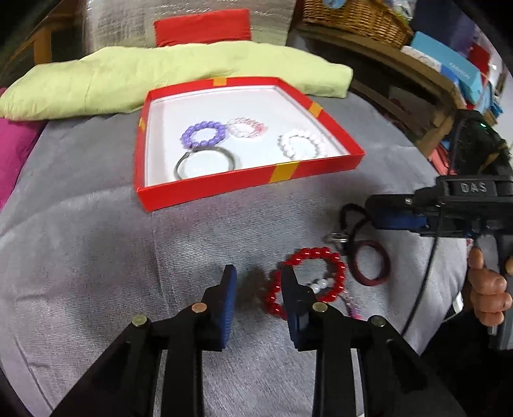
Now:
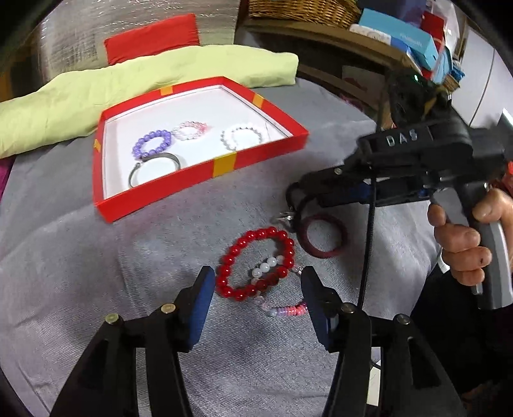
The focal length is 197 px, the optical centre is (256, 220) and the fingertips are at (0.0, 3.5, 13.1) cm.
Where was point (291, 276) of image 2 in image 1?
[337, 300]
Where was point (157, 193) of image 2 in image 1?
[207, 189]
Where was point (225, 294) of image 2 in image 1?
[271, 311]
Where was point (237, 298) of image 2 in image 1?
[282, 316]
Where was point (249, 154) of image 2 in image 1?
[309, 166]
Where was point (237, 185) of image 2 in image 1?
[292, 197]
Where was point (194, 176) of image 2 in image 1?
[250, 178]
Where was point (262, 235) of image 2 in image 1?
[315, 254]
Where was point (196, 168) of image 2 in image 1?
[256, 171]
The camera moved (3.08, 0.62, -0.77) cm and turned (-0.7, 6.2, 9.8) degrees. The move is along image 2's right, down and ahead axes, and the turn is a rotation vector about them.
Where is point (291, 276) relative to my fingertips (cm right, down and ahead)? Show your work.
Match in image 1: (337, 300)
Lens distortion: too large to triangulate
Depth by eye ≈ 15.6 cm
Right of the camera ≈ 2.9 cm
Down from the camera ≈ 4.6 cm
From the fingertips = (right, down, depth) − fingertips = (2.9, 4.6, 15.6) − (0.0, 3.5, 13.1) = (2.9, 1.1, 2.5) cm
Between the fingers? no
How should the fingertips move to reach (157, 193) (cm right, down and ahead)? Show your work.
Match in image 1: (207, 189)
Lens distortion: too large to triangulate
Depth by eye ≈ 17.6 cm
Right of the camera ≈ -9.7 cm
Down from the camera ≈ -2.7 cm
From the fingertips = (right, down, depth) − fingertips = (-9.7, -2.7, 17.6) − (0.0, 3.5, 13.1) = (-9.7, -6.2, 4.5) cm
Between the fingers? no
